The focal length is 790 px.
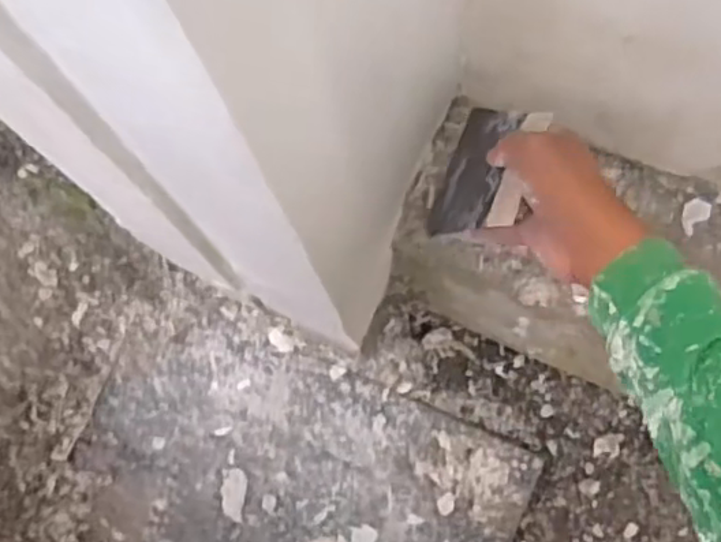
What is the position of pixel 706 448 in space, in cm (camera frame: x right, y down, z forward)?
(16.0, 8.2, 34.3)

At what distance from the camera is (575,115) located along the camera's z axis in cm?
55.6

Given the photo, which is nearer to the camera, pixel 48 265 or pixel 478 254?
pixel 478 254

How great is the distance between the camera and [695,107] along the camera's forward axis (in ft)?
1.595

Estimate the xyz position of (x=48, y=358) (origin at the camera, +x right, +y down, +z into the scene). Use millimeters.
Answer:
(-305, 88, 839)

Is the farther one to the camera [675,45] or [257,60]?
[675,45]

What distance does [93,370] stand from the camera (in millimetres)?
826

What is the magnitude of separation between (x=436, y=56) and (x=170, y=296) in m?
0.414

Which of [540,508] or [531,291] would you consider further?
[540,508]

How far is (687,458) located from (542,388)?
1.364 feet

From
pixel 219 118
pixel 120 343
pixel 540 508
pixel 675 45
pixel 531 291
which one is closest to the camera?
pixel 219 118

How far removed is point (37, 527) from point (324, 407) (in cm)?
30.0

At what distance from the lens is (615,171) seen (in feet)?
1.969

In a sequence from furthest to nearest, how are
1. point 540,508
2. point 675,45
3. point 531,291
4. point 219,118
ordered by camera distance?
point 540,508
point 531,291
point 675,45
point 219,118

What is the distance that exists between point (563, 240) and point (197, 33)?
28.9cm

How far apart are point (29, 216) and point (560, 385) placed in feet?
1.873

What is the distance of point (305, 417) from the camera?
761 mm

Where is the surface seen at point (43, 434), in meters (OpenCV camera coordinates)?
(-0.307, 0.162, 0.829)

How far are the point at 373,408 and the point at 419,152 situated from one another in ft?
0.890

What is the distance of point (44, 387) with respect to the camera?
83.4 cm

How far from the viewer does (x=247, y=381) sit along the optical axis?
0.778 meters

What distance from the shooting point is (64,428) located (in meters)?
0.826

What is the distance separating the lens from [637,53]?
464 mm
